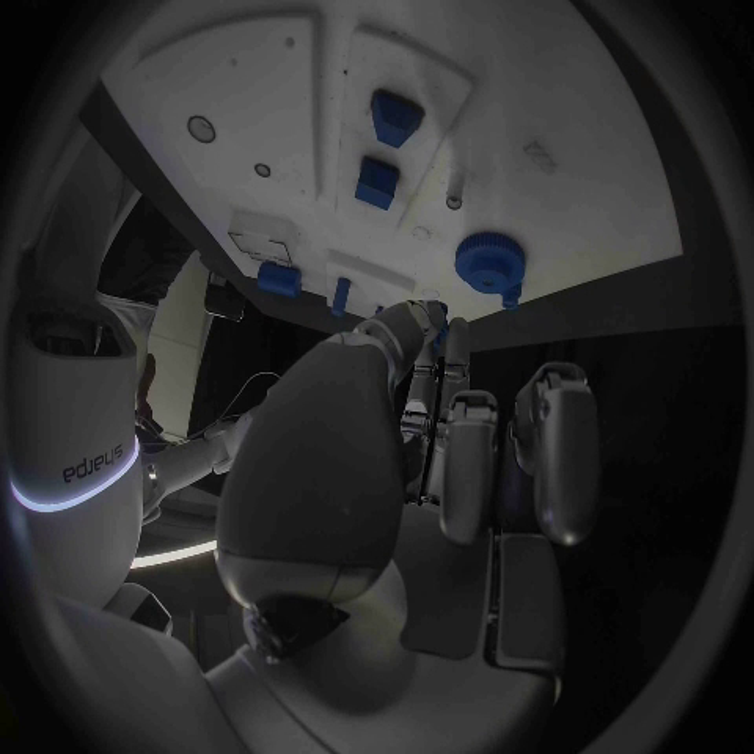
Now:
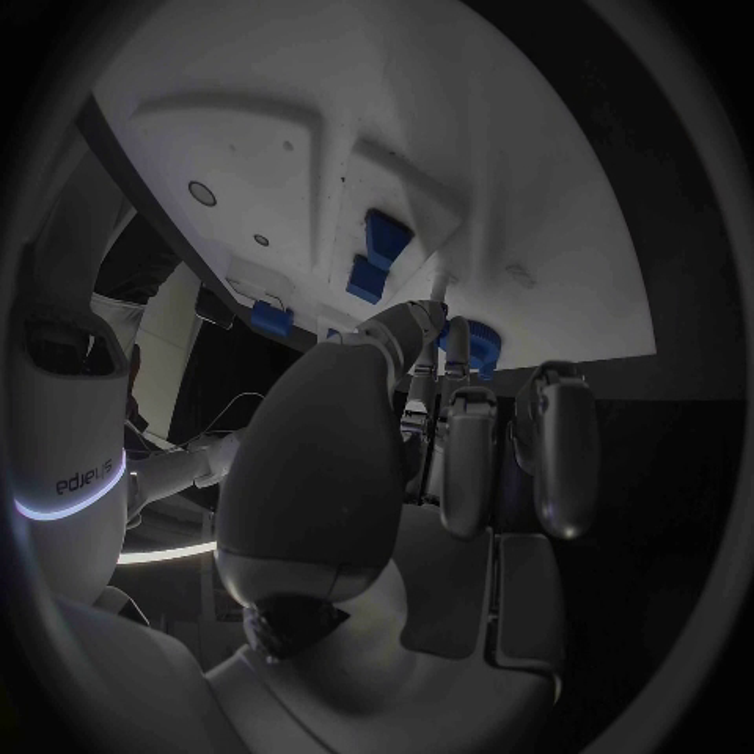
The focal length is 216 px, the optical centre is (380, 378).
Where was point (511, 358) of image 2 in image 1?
[536, 280]
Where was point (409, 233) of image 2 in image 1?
[418, 111]
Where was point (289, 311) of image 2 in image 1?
[297, 270]
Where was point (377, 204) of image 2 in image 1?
[383, 83]
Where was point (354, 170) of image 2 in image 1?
[356, 50]
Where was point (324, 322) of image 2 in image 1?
[333, 271]
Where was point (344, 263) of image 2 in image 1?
[351, 173]
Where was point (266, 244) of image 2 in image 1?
[267, 174]
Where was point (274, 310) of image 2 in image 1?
[280, 269]
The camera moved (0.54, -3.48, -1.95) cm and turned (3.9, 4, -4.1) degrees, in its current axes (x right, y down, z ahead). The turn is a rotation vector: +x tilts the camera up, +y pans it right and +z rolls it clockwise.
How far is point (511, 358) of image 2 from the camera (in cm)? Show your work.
Match in image 1: (536, 280)
Lens distortion: too large to triangulate
Depth by eye ≈ 20.2 cm
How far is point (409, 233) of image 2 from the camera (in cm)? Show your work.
Match in image 1: (418, 111)
Lens distortion: too large to triangulate
Depth by eye ≈ 9.6 cm
